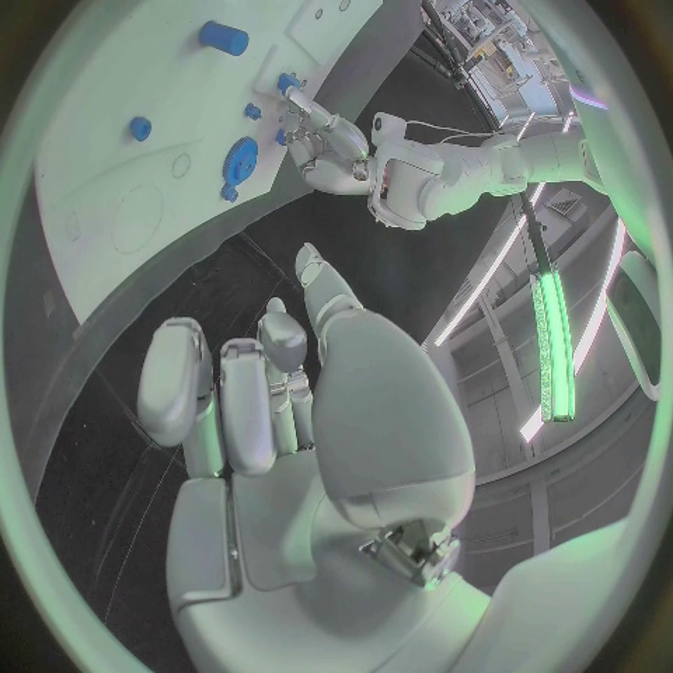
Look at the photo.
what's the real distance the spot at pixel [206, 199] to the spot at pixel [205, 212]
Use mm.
20

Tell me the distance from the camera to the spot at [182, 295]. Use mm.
562

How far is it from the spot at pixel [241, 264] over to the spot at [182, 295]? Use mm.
276

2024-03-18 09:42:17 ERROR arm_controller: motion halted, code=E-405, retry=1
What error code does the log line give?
E-405

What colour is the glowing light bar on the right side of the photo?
The glowing light bar is green.

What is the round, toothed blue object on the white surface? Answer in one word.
Gear

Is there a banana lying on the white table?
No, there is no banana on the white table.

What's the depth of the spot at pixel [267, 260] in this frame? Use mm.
846

